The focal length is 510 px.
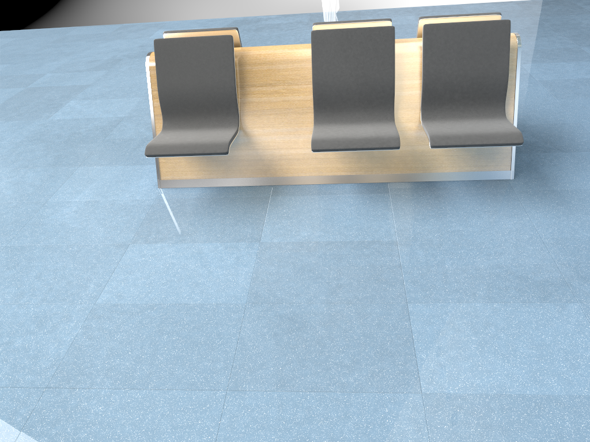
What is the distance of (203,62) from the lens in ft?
10.2

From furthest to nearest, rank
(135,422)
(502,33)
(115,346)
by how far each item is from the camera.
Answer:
(502,33) → (115,346) → (135,422)

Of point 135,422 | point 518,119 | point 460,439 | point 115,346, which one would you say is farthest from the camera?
point 518,119

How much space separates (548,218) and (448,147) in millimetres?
671

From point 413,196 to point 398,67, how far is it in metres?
0.78

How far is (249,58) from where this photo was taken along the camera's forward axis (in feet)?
10.4

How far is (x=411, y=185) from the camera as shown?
3.19 meters

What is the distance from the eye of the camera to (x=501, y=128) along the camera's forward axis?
2.86 metres

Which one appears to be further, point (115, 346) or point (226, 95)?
point (226, 95)

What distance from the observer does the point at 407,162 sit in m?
3.21

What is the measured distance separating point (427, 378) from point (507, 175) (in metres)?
1.71

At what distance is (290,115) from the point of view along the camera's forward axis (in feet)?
10.5

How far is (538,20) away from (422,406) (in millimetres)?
6171

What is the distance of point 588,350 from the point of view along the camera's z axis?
2.01 metres

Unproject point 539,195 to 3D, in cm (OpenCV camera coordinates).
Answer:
(143, -15, 300)

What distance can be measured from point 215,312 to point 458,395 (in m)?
1.10

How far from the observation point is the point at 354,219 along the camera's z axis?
9.58 feet

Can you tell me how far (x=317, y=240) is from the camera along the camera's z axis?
2770mm

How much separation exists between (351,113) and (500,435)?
2004mm

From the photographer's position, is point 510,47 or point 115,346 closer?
point 115,346

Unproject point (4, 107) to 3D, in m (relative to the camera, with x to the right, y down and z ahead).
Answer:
(-2.86, -1.12, 5.03)

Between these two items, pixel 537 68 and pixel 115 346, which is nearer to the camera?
pixel 115 346

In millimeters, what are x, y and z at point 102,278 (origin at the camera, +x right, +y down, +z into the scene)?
(-986, 294, 2621)
